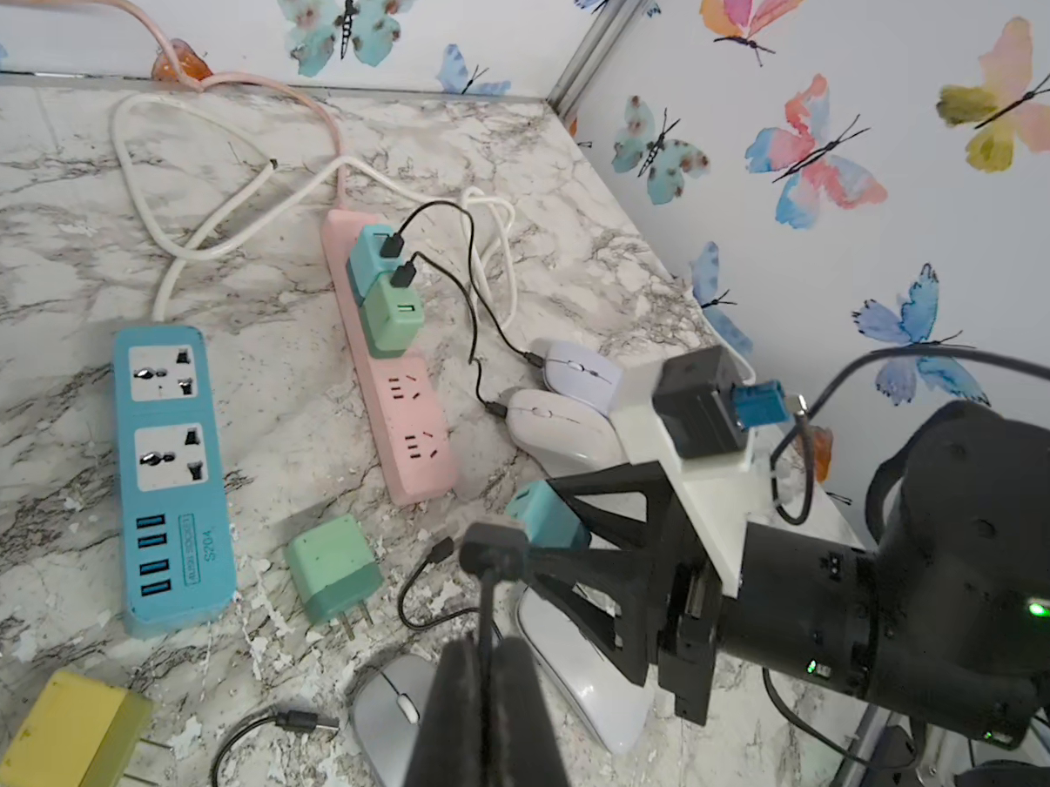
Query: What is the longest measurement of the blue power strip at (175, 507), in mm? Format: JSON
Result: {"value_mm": 158}
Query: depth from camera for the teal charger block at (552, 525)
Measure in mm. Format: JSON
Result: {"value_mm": 314}
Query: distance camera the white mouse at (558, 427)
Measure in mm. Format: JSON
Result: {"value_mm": 480}
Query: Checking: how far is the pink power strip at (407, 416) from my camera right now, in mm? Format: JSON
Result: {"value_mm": 410}
